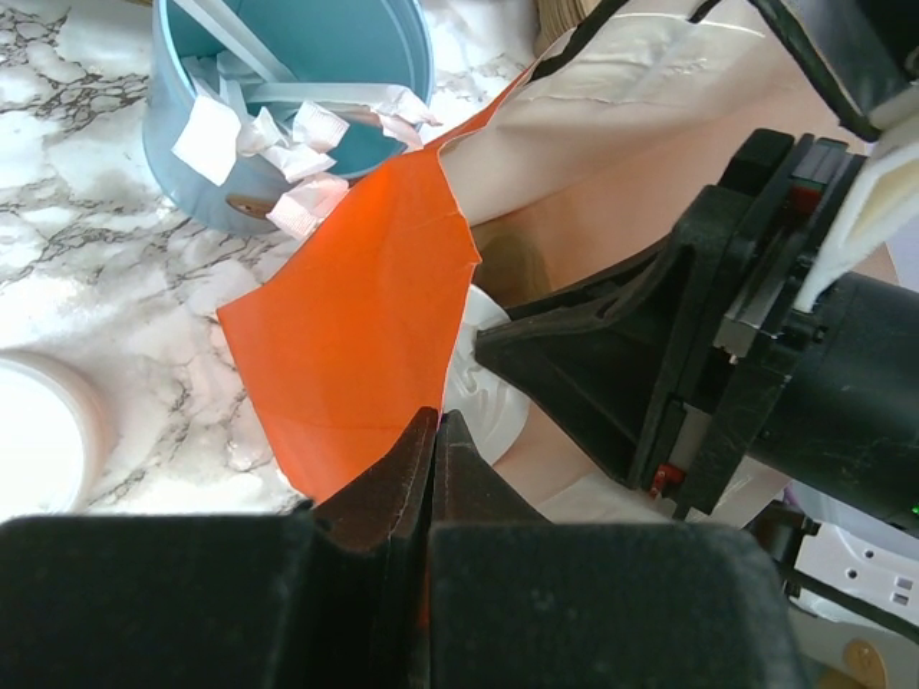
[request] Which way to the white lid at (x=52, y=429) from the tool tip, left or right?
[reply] Left.
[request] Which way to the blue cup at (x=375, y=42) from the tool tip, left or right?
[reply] Left.
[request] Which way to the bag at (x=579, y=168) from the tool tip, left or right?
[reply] Right.
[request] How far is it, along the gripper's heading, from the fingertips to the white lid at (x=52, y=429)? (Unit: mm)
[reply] Around 57 mm.
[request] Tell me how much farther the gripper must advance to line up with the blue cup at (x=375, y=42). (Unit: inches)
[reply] Around 7.7 in.
